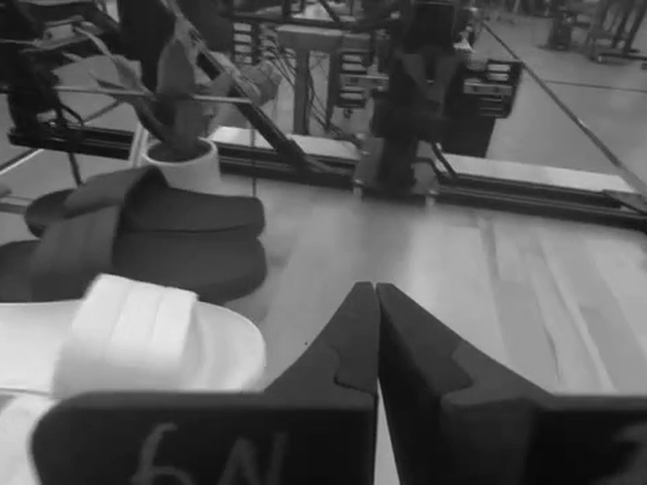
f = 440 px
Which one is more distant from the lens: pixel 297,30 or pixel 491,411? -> Farther: pixel 297,30
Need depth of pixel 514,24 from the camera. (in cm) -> Approximately 464.6 cm.
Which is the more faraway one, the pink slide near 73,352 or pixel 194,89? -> Pixel 194,89 is further away.
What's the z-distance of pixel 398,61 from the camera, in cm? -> That's 42.3 cm.
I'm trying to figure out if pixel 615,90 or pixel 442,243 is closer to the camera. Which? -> Pixel 442,243 is closer.
